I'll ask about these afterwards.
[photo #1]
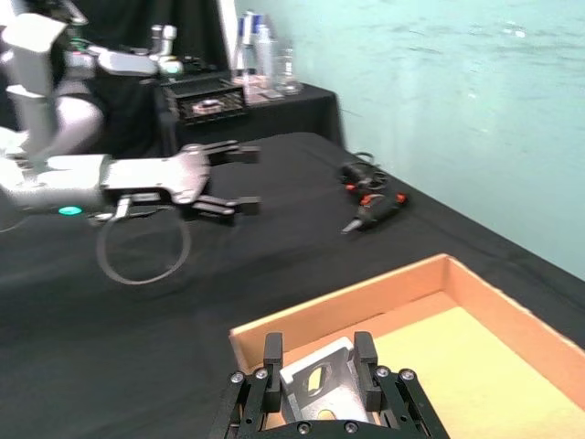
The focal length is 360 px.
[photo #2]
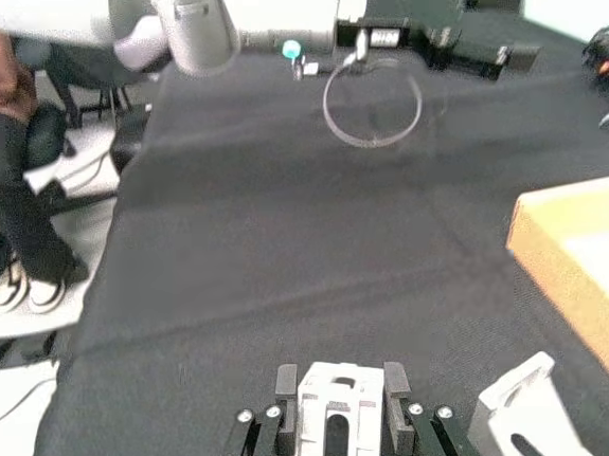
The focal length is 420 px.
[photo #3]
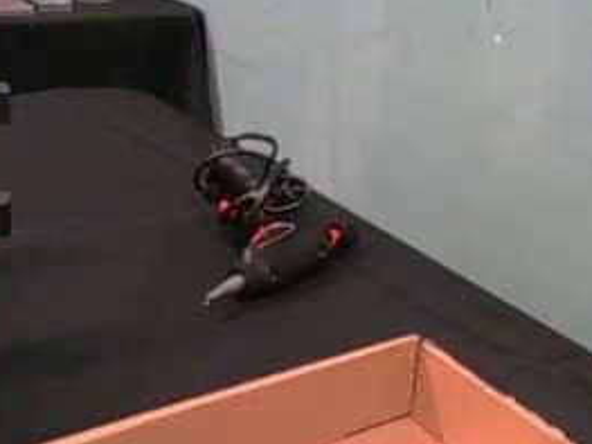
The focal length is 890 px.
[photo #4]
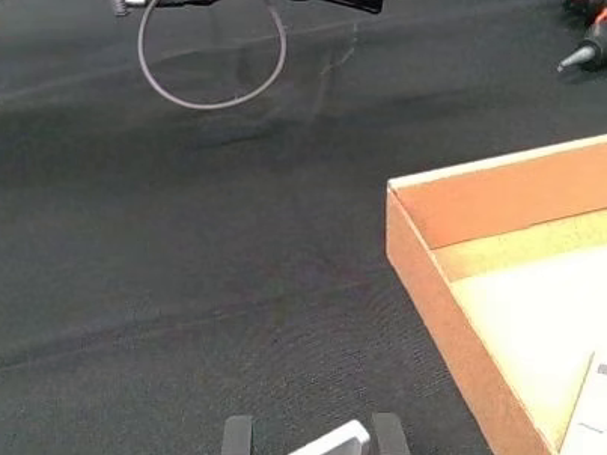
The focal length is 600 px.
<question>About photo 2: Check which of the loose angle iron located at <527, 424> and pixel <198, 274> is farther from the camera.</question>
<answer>pixel <198, 274></answer>
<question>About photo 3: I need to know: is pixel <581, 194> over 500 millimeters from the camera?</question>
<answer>yep</answer>
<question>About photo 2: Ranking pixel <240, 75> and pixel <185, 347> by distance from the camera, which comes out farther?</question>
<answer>pixel <240, 75></answer>
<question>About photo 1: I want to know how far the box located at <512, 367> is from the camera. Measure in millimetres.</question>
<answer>approximately 267 millimeters</answer>
